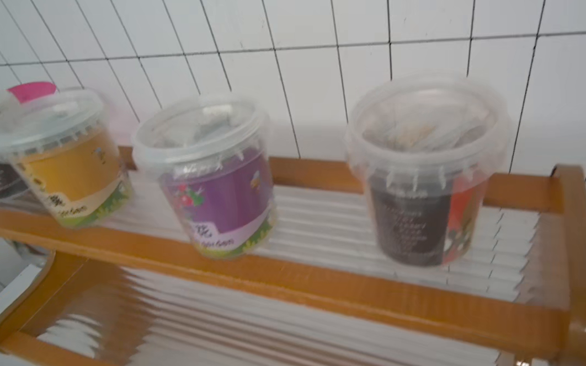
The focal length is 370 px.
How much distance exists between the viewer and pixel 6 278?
0.799 m

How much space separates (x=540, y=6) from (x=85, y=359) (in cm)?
50.9

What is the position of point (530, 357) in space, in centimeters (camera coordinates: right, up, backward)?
(9.7, -6.6, -13.4)

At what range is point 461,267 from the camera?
175 millimetres

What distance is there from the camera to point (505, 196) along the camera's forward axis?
19.6cm

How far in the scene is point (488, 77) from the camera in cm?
37.3

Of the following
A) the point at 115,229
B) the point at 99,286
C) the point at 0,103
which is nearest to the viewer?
the point at 115,229

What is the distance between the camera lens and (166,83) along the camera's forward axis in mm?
561

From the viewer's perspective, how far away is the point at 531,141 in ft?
1.262

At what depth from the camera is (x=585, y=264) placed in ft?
0.447

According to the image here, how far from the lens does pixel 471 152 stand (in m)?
0.136

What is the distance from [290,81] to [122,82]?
0.895 feet

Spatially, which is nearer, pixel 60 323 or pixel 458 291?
pixel 458 291

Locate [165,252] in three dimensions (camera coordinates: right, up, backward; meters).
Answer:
(-0.075, -0.040, -0.228)

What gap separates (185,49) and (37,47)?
0.888 ft

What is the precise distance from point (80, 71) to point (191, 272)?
1.708 feet

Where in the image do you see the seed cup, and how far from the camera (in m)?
(427, 177), 0.139 m

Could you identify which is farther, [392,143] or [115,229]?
[115,229]
